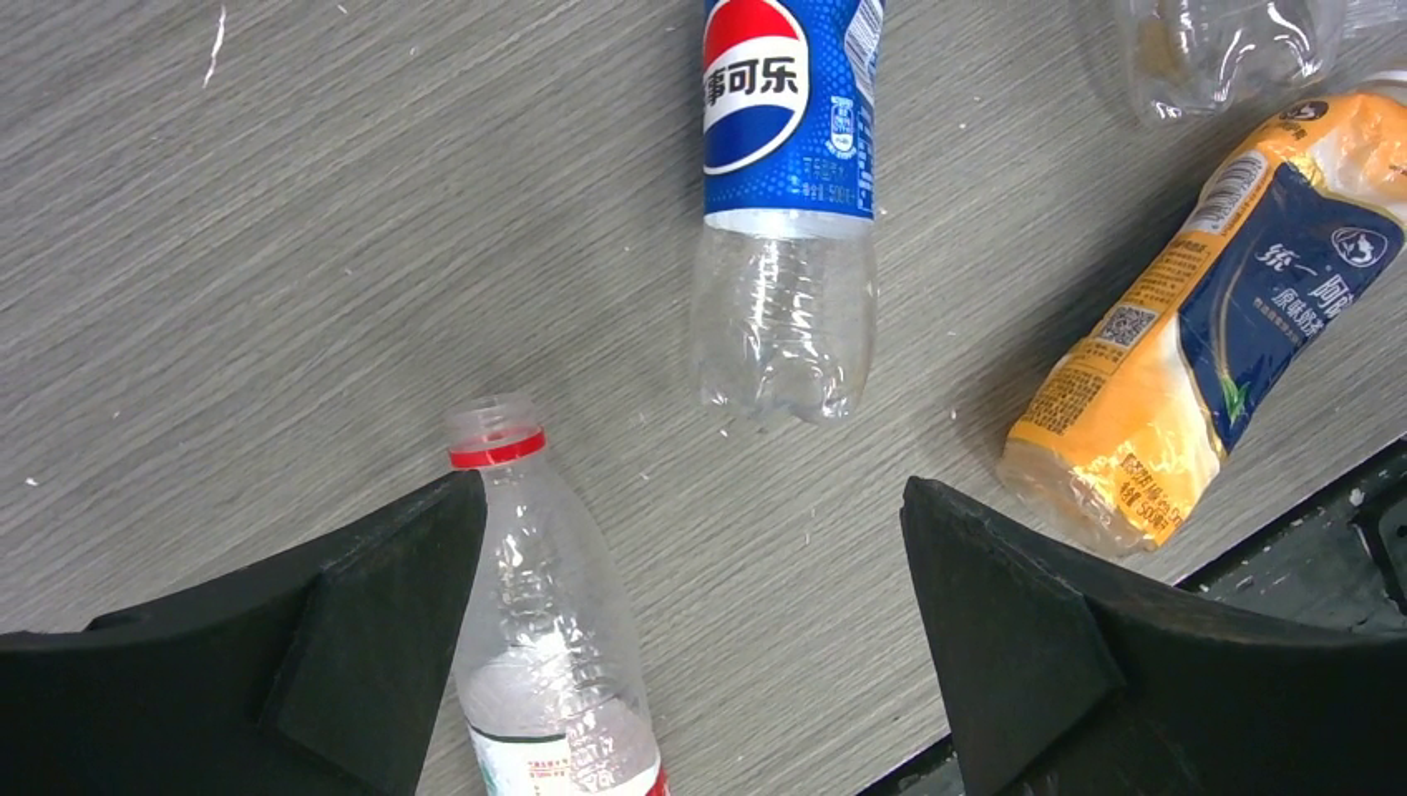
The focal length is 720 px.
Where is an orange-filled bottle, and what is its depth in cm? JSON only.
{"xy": [1130, 427], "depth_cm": 23.9}
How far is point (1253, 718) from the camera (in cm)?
5.5
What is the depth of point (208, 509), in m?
0.253
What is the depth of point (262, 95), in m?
0.235
